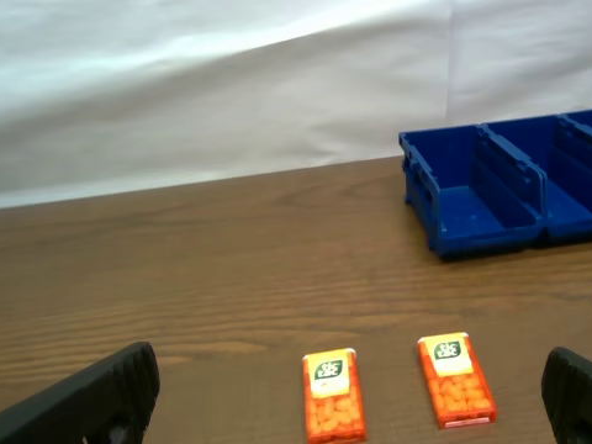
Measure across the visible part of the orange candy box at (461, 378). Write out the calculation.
Physical size ≈ 3.8 cm
Edges: (428, 388), (482, 373)
Size in the image = sqrt((482 - 428)^2 + (388 - 373)^2) = 56 px
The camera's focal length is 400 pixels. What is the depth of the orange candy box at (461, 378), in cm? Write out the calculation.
Distance = focal length * physical size / size in the image = 400 * 3.8 / 56 = 27.1 cm
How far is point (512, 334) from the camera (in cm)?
30.6
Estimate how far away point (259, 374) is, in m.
0.298
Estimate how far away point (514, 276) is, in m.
0.361
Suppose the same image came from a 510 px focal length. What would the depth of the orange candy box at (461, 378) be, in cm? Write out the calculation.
Distance = focal length * physical size / size in the image = 510 * 3.8 / 56 = 34.6 cm
